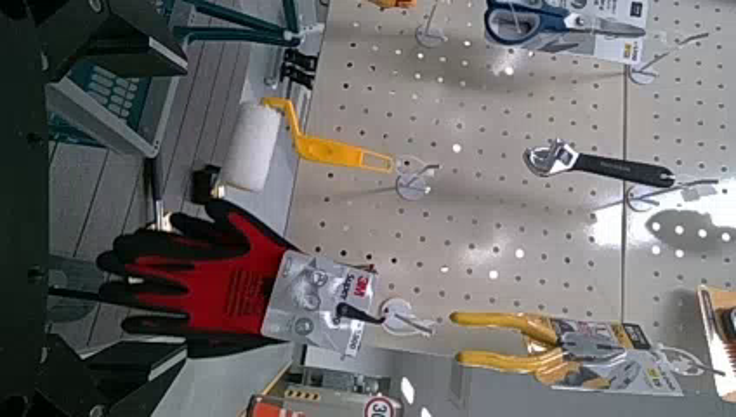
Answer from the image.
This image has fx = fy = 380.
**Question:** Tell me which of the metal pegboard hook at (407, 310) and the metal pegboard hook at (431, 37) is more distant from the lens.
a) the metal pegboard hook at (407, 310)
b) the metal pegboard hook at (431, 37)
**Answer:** b

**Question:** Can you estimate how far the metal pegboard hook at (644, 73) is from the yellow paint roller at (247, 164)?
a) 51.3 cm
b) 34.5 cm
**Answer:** a

